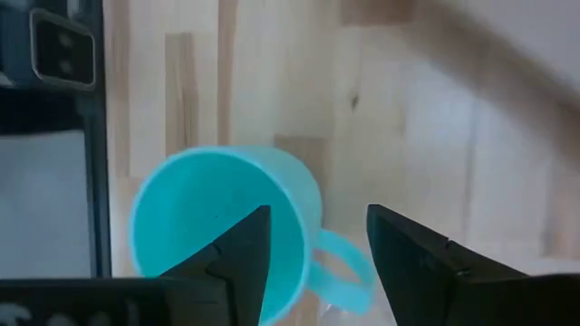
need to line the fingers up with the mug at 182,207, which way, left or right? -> left
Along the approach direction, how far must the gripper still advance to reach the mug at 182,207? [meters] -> roughly 0.042 m
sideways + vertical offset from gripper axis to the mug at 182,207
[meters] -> left by 0.069 m, then down by 0.021 m
